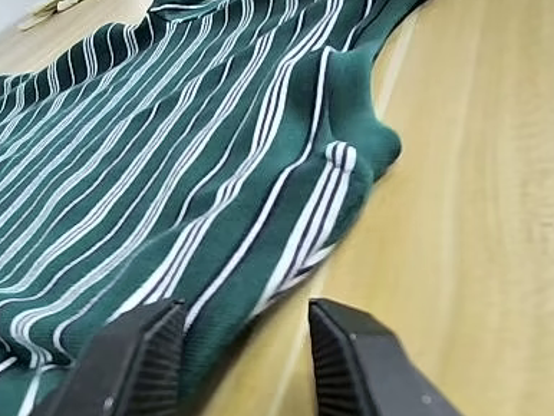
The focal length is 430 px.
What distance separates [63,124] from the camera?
324 millimetres

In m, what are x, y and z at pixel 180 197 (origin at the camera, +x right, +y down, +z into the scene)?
(-0.039, -0.004, 0.175)

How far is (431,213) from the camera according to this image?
0.13 metres

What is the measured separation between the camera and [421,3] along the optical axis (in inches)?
9.55

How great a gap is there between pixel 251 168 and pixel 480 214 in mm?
75

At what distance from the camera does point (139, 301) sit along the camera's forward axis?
0.12 meters

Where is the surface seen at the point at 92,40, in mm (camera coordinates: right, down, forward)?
(-162, -146, 388)

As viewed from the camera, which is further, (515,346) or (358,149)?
(358,149)

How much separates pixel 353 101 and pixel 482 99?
0.04 m

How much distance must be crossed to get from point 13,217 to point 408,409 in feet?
0.76

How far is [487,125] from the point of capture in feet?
0.51

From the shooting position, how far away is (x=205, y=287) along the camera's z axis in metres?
0.12

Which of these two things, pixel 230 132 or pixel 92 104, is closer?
pixel 230 132

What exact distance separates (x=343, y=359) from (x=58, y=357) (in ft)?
0.30

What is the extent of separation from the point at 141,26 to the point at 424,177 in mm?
319

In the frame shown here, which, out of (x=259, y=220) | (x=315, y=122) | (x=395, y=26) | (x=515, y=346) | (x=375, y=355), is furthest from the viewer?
(x=395, y=26)

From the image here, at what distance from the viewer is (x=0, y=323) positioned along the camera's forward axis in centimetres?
13.2

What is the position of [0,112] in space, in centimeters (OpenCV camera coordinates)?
(-27.0, -9.3, 41.6)

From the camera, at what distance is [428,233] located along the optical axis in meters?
0.13

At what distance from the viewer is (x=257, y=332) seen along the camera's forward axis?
0.12m

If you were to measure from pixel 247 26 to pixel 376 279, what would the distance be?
246mm

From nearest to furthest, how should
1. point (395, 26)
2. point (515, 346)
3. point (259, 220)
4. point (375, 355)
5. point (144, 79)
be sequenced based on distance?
point (375, 355) → point (515, 346) → point (259, 220) → point (395, 26) → point (144, 79)

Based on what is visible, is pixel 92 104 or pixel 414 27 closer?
pixel 414 27
